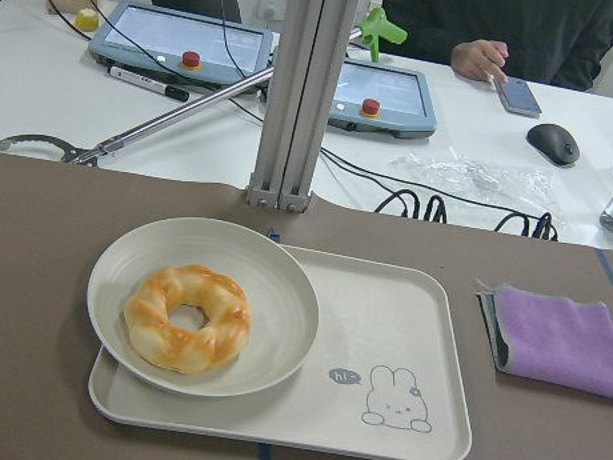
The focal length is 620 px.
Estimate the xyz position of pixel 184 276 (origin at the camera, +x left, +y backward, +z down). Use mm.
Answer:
(105, -533, 40)

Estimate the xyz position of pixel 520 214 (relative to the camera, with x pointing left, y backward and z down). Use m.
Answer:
(-0.302, -0.877, -0.023)

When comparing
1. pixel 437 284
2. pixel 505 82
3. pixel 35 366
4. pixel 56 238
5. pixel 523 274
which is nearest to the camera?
pixel 35 366

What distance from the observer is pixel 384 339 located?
57.8cm

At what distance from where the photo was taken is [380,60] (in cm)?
127.3

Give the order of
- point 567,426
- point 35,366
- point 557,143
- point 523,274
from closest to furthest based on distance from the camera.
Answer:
point 35,366 < point 567,426 < point 523,274 < point 557,143

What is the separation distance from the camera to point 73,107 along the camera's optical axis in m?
0.945

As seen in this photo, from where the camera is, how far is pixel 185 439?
0.464 m

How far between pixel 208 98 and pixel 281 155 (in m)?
0.359

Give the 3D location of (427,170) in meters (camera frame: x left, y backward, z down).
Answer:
(-0.197, -1.015, -0.098)

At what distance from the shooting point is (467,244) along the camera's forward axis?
2.350ft

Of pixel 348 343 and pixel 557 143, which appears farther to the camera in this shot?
pixel 557 143

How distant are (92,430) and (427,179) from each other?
68.3 centimetres

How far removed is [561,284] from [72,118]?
0.711 meters

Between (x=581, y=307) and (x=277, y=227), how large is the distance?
33.3 cm

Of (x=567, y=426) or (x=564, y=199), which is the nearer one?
(x=567, y=426)

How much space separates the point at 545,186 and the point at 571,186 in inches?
2.11

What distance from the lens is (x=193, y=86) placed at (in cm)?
104.5

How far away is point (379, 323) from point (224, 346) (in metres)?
0.167

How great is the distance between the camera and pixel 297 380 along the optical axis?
0.522 meters

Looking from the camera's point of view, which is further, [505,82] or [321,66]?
[505,82]

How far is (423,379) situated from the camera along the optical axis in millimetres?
552

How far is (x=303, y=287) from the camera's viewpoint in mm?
577
